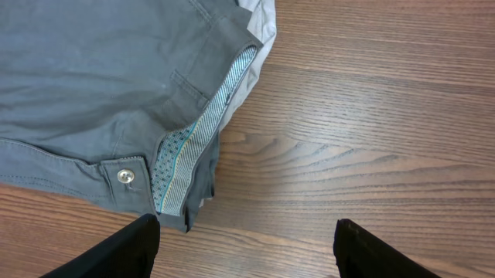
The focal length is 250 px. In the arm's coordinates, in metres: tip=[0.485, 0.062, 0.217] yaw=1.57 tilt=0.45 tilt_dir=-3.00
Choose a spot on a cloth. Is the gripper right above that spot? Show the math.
Cloth: pixel (116, 66)
Going straight down, the gripper lands at: (259, 165)
Gap right in the picture ≈ -0.137 m
Gap up in the picture ≈ 0.102 m
Picture right, in the arm's axes = (cos(yaw), sin(yaw)) = (cos(1.57), sin(1.57)) = (0.001, 1.000)
Picture up, in the arm's axes = (-sin(yaw), cos(yaw)) = (-1.000, 0.001)
Move = gap right · picture right + gap up · picture up = -0.137 · (0.001, 1.000) + 0.102 · (-1.000, 0.001) = (-0.102, -0.137) m
Goal = tip + move = (0.485, 0.062) + (-0.102, -0.137) = (0.383, -0.075) m
Length of the move = √((-0.102)² + (-0.137)²) = 0.171 m
Lined up (within 0.02 m)? 0.171 ≥ 0.02, so no
